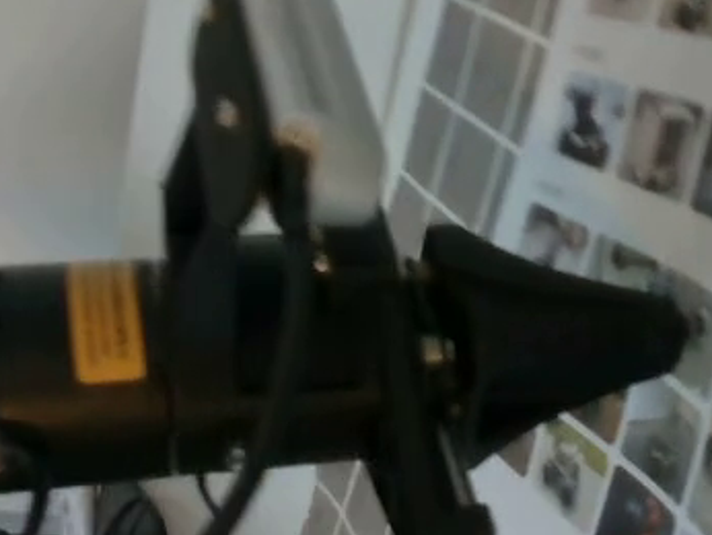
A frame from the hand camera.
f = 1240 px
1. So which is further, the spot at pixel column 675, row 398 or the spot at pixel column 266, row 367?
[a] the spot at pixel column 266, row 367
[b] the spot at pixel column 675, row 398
[b] the spot at pixel column 675, row 398
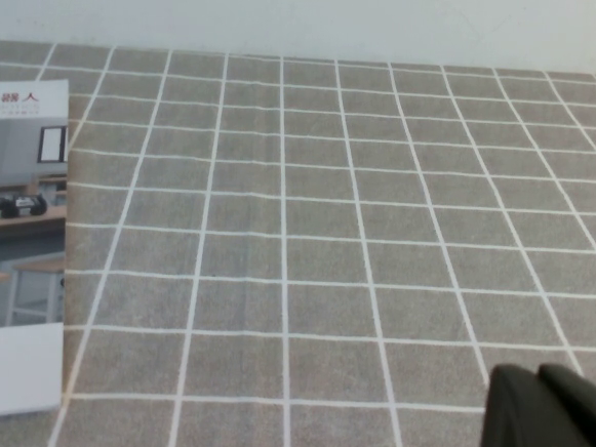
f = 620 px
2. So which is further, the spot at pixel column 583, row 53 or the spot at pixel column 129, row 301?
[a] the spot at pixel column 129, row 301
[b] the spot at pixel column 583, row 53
[b] the spot at pixel column 583, row 53
